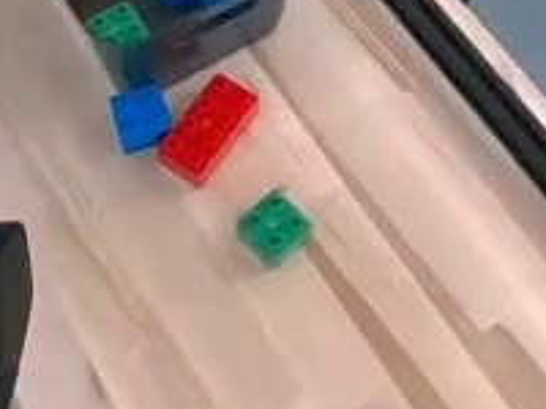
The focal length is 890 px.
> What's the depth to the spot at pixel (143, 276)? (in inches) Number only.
20.4
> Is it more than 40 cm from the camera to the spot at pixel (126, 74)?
yes
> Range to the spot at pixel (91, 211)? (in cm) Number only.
53.0
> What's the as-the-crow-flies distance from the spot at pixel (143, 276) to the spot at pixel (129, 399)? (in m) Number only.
0.068
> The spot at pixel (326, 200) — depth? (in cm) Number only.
53.6
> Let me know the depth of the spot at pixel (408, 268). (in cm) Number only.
52.3
